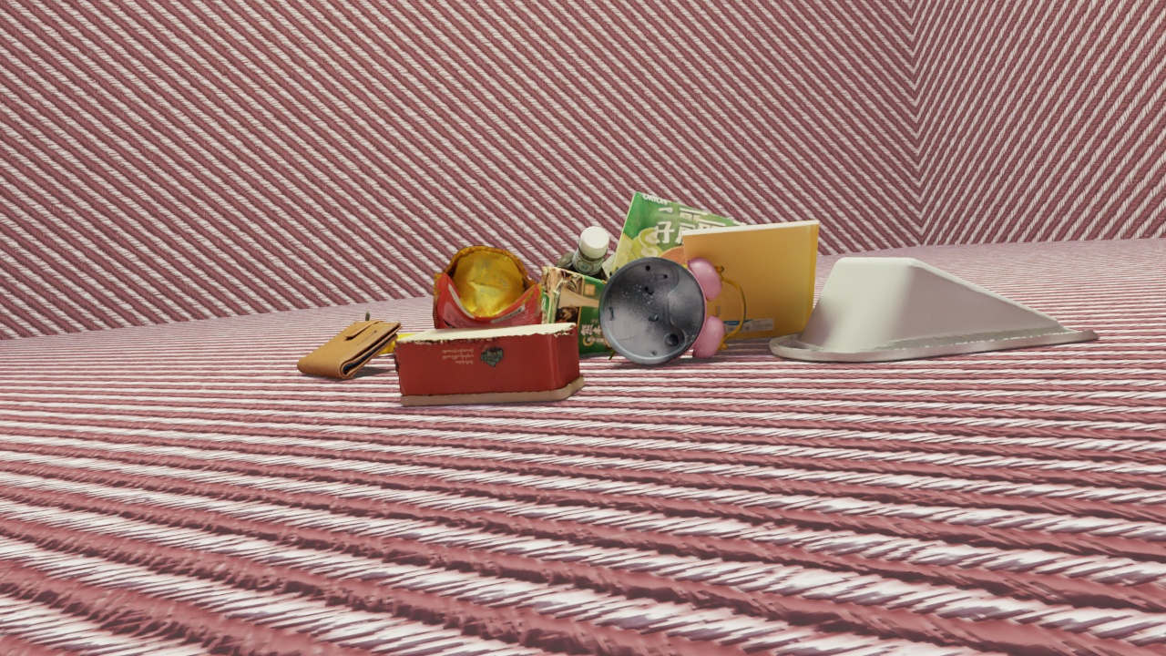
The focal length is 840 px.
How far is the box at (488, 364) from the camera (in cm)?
80.4
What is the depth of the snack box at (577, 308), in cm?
104.8
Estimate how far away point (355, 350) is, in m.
1.07
